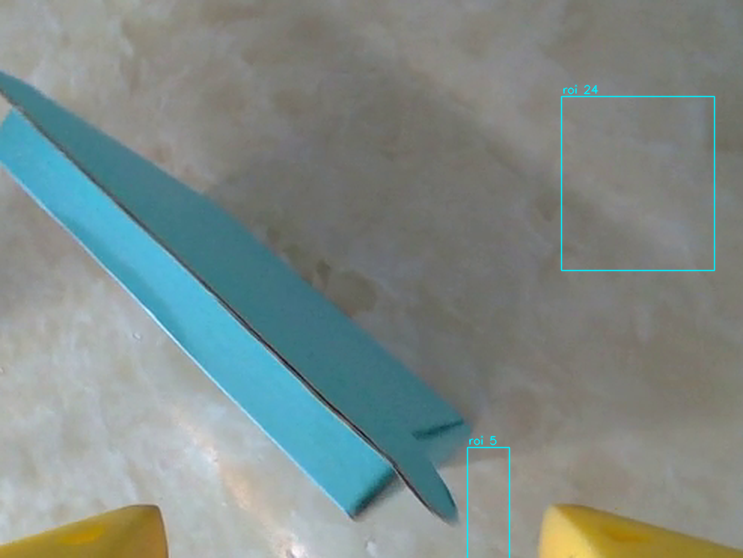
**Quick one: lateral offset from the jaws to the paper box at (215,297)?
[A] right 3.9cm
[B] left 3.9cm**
B

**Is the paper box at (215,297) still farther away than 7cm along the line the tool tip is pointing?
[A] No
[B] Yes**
B

